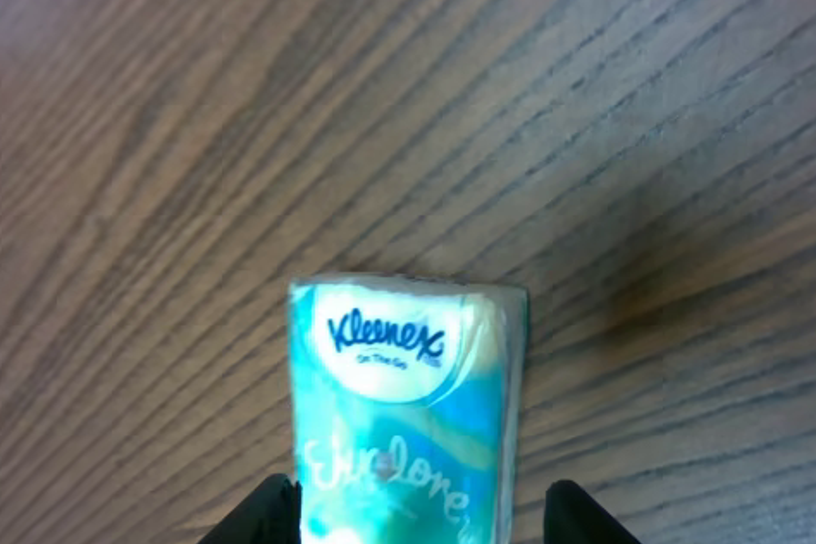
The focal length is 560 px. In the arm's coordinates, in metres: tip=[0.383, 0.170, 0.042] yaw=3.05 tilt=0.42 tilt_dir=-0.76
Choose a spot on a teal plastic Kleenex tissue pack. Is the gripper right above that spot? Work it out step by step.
Teal plastic Kleenex tissue pack: pixel (405, 345)
Spot straight below the gripper: (471, 454)
Error right in the picture ≈ -0.014 m
Error up in the picture ≈ 0.022 m
Picture right, in the arm's axes = (cos(yaw), sin(yaw)) = (cos(3.05), sin(3.05)) = (-0.996, 0.091)
Picture up, in the arm's axes = (-sin(yaw), cos(yaw)) = (-0.091, -0.996)
Move = error right * picture right + error up * picture up = -0.014 * (-0.996, 0.091) + 0.022 * (-0.091, -0.996) = (0.012, -0.023) m
Target = tip + move = (0.383, 0.170) + (0.012, -0.023) = (0.395, 0.147) m
Distance to move = sqrt(0.012^2 + (-0.023)^2) = 0.026 m
Lined up (within 0.02 m)? 0.026 >= 0.02, so no
